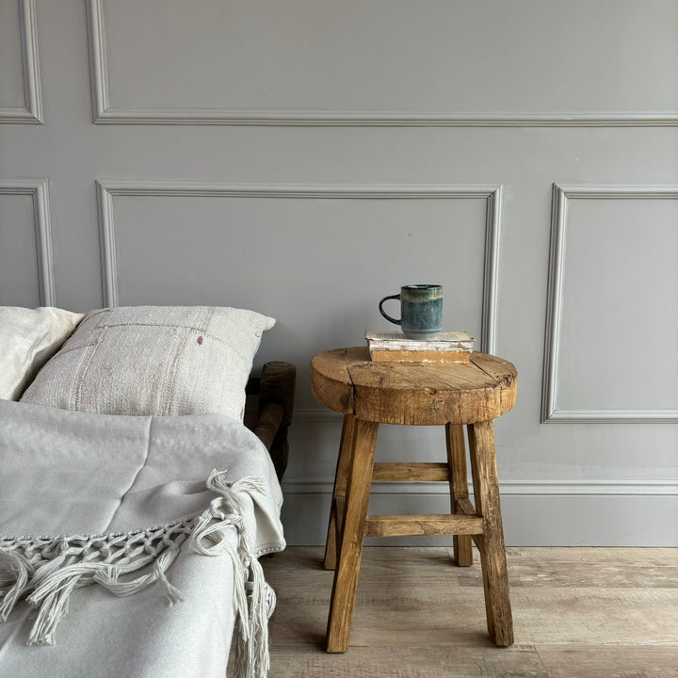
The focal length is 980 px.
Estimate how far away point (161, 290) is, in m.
2.097
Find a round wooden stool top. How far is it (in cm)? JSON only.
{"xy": [414, 387], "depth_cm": 164.8}
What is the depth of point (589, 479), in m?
2.156
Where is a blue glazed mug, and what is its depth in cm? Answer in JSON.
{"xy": [418, 311], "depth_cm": 184.7}
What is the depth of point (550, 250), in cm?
207.6
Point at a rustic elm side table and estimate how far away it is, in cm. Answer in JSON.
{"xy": [359, 468], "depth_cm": 170.7}
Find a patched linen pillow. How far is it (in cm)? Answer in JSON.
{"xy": [153, 361], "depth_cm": 171.2}
